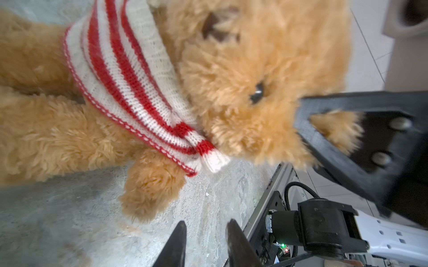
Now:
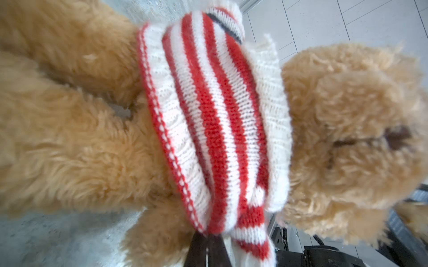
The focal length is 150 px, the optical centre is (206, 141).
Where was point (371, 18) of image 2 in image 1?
out of view
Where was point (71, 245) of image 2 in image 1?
[40, 234]
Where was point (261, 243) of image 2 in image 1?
moved
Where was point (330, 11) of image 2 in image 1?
out of view
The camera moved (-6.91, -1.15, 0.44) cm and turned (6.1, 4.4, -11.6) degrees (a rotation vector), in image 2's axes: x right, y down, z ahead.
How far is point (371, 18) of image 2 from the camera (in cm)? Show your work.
Same point in image 1: out of view, so can't triangulate
Depth by eye ≈ 44.7 cm
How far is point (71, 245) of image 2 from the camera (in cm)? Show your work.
Same point in image 1: (40, 234)
Lens distortion: small, but non-square pixels can throw off triangulation
Depth by eye ≈ 10.2 cm
